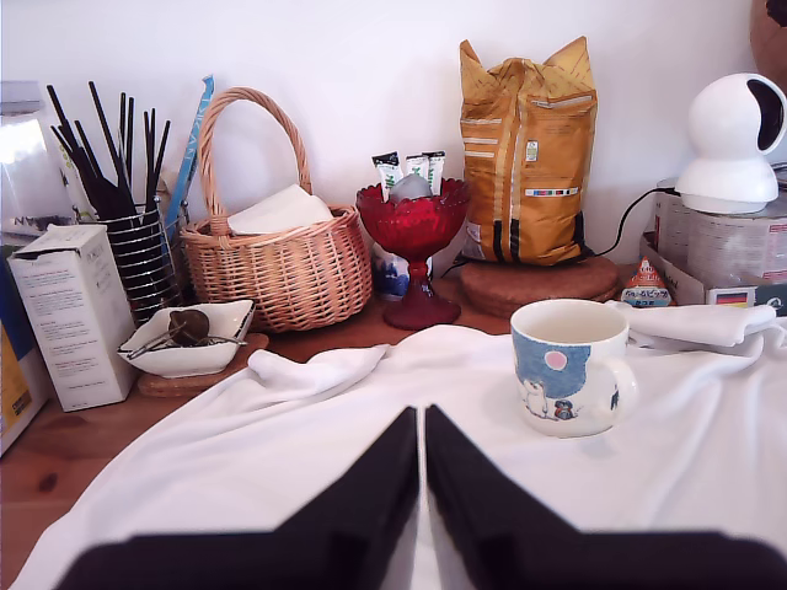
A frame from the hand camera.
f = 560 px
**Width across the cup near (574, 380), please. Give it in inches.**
2.8

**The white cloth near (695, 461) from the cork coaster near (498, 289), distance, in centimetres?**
30.1

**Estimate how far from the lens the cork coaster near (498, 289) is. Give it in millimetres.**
623

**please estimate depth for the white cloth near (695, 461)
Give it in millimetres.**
353

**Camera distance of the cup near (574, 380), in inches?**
14.8

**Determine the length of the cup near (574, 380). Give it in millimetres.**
107

